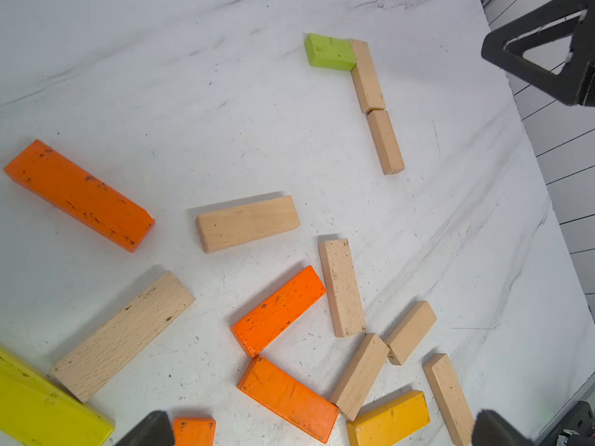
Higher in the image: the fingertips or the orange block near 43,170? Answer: In the image, the orange block near 43,170 appears higher than the fingertips.
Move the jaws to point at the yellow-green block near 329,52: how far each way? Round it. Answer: It needs 2 centimeters to the right and 11 centimeters up.
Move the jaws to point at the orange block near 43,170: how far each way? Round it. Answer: It needs 18 centimeters to the left and 3 centimeters up.
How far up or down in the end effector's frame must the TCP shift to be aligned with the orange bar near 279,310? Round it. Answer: The up/down move of the end effector in its own frame that lines it up with the orange bar near 279,310 is 8 centimeters down.
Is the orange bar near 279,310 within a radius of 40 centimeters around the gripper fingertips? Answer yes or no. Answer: Yes
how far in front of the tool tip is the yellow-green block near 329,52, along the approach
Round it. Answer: Roughly 36 centimeters.
